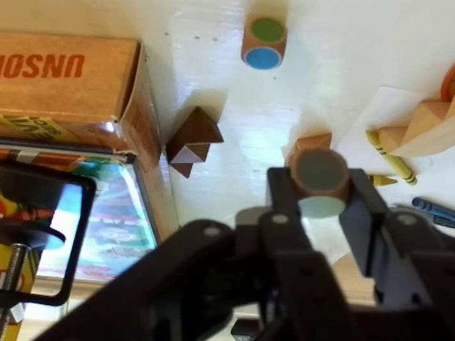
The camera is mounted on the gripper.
Trading the positions of the black clamp and the wooden stone seen at (320,170), which of them, the black clamp or the wooden stone seen at (320,170), moves to the right?
the black clamp
To bring the dark brown faceted stone seen at (196,141) horizontally closer to the wooden stone seen at (320,170), is moving it rightward in the image the wrong way?
no
The arm sets a ruler down so it separates the black clamp from the dark brown faceted stone seen at (196,141). Which side of the ruler is the black clamp on in the image, right or left?
left
If the photo is cropped starting at the lower edge, would the dark brown faceted stone seen at (196,141) be removed before the similar dotted stone seen at (264,41)?
yes
Pulled directly away from the camera, would the wooden stone seen at (320,170) lead the way ahead of the dark brown faceted stone seen at (196,141)?
no
Cropping slivers off the image's lower edge, which object is lost sooner, the black clamp or the similar dotted stone seen at (264,41)?
the black clamp
